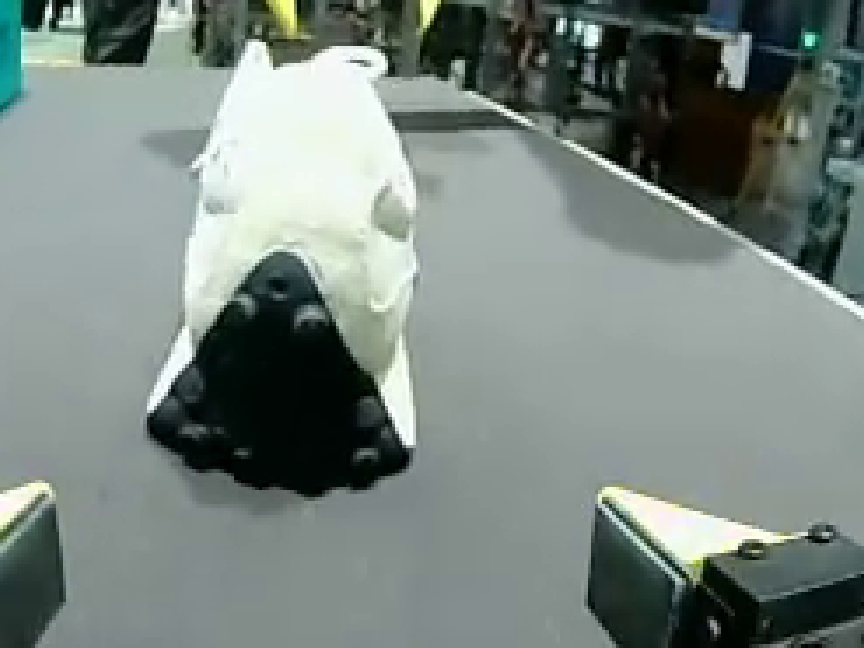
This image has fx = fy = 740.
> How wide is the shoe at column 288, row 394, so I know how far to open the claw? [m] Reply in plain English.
The breadth of the shoe at column 288, row 394 is about 0.073 m.
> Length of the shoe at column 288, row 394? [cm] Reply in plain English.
The true length of the shoe at column 288, row 394, not its pixel size, is 13.3 cm.
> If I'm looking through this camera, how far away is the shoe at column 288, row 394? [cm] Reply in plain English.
From the lens, the shoe at column 288, row 394 is about 22.0 cm away.
